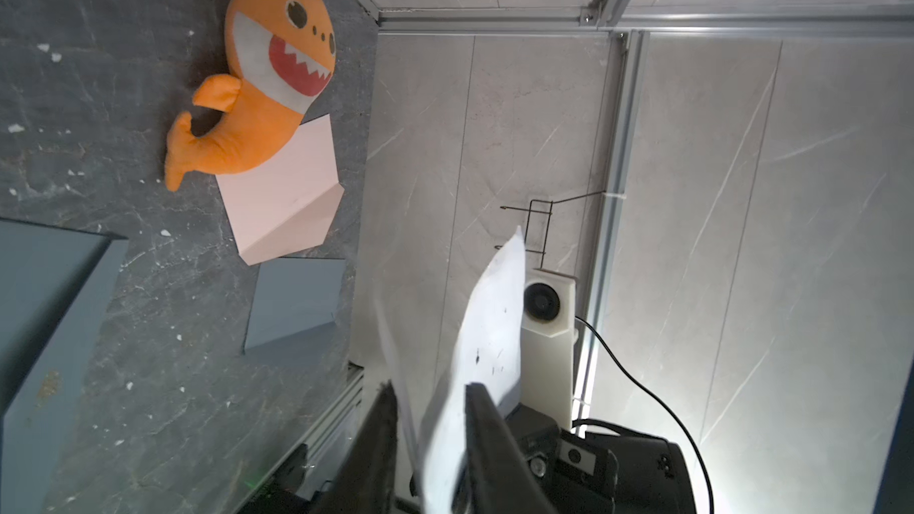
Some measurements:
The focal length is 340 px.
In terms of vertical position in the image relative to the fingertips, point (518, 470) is further down.
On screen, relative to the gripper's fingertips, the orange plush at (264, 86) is higher.
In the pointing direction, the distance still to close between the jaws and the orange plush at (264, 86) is 29 centimeters.
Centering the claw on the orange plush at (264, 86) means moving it 17 centimeters left and 5 centimeters up.
